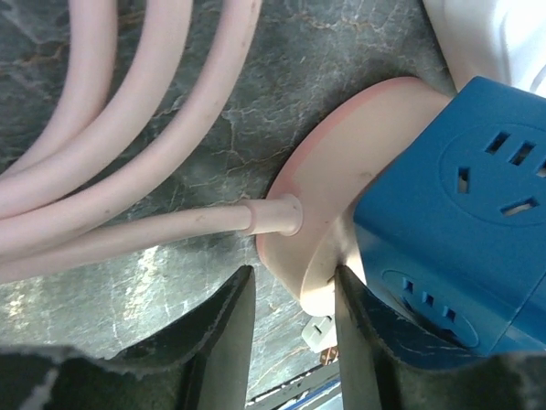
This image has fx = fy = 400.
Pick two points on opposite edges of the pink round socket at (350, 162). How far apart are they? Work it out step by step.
Physical size: about 8.0 cm
Opposite edges: (289, 289), (391, 80)
Size in the image = sqrt((391 - 289)^2 + (289 - 80)^2) = 233 px
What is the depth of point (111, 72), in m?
0.072
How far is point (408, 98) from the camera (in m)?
0.130
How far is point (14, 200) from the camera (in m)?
0.067
